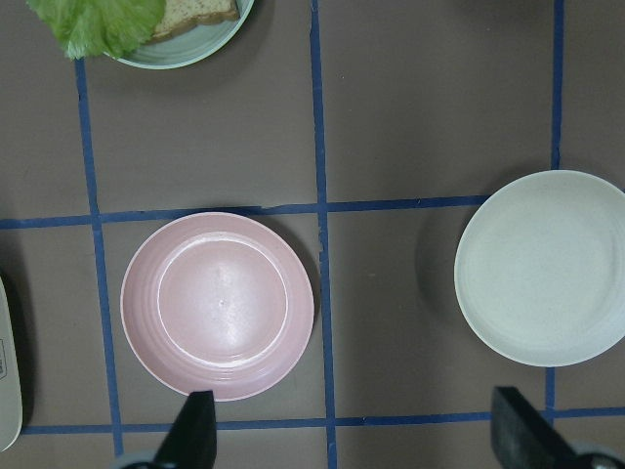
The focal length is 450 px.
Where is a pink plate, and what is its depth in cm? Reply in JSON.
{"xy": [217, 305], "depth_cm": 49.6}
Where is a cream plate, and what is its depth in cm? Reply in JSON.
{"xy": [541, 269], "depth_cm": 47.6}
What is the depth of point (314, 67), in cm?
46.5
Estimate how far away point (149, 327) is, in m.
0.49
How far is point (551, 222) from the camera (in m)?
0.47
